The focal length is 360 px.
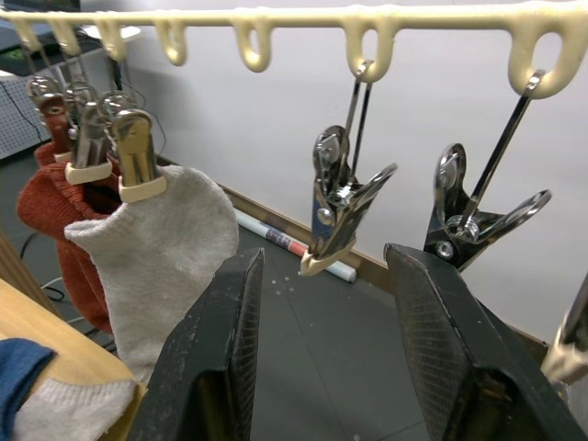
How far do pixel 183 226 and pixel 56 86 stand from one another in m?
0.11

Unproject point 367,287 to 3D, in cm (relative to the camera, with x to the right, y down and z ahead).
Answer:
(24.3, 23.1, 119.0)

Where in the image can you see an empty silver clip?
(334, 197)

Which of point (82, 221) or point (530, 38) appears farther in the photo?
point (82, 221)

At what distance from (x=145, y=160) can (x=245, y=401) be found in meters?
0.15

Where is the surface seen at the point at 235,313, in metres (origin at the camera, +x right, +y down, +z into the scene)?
(-0.011, 0.019, 0.070)

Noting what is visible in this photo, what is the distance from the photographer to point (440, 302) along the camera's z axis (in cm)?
7.1

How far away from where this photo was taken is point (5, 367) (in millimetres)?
287

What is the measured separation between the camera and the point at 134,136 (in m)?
0.18

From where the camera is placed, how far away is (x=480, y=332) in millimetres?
63

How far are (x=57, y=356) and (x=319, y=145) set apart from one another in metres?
0.30

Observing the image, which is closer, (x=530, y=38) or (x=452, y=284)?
(x=452, y=284)

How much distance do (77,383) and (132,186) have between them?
0.20m

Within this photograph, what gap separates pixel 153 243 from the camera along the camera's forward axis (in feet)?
0.69

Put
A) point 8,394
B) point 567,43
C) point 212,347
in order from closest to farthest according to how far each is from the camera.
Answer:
point 212,347, point 567,43, point 8,394

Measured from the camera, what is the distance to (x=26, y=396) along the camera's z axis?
10.84 inches

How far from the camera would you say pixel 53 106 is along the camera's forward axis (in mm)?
200

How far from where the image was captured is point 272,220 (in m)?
1.29
